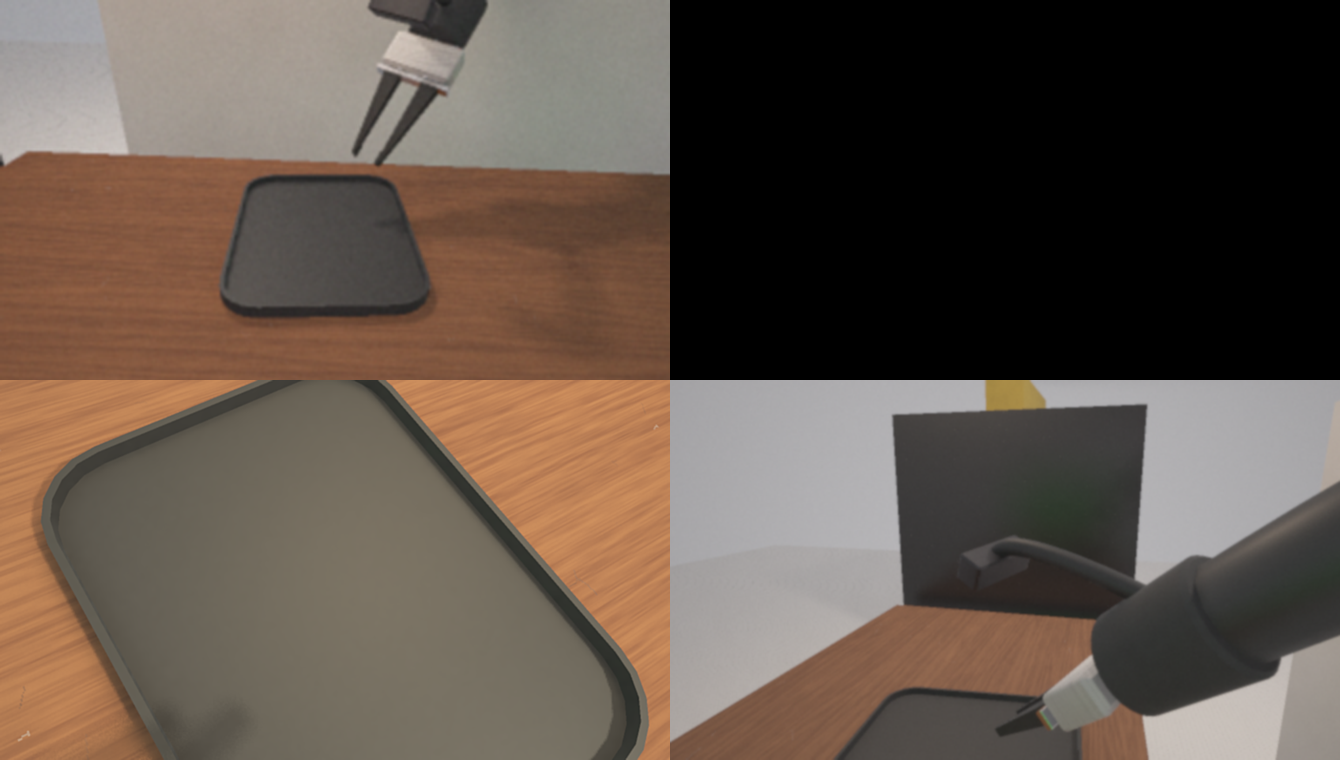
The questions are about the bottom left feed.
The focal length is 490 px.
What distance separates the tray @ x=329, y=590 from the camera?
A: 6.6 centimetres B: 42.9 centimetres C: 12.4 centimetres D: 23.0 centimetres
D: 23.0 centimetres

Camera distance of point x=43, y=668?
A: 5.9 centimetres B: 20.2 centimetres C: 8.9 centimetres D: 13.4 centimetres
B: 20.2 centimetres

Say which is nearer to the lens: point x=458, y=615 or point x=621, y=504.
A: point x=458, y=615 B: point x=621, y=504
A: point x=458, y=615

